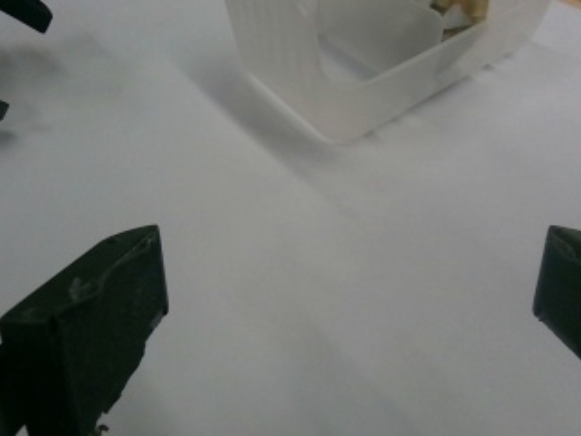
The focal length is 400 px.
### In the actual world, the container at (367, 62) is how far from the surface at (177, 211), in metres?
0.188 m.

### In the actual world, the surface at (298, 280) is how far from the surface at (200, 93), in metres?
0.178 m.

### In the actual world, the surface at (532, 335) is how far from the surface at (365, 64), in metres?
0.228 m.

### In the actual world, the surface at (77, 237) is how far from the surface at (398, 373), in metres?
0.192 m.

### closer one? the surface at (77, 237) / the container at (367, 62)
The surface at (77, 237).

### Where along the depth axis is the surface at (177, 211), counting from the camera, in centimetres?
24.0 cm.

